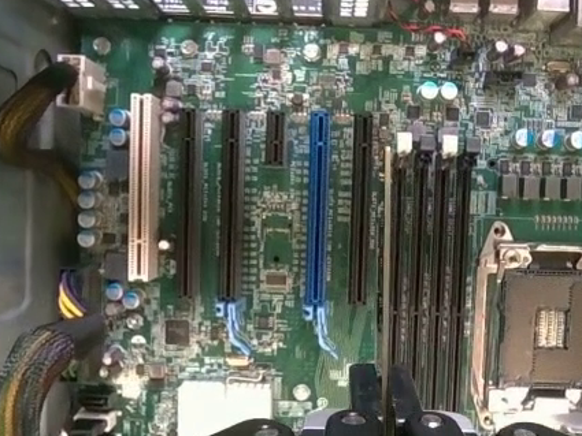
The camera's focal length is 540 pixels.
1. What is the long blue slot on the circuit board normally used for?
Installing an expansion card
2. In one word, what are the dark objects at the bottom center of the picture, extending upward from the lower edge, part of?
Gripper
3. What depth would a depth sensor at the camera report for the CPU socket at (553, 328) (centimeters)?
25.0 cm
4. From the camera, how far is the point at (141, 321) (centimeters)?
26.4 cm
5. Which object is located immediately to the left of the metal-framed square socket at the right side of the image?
A group of long, dark memory slots is immediately to the left of the socket.
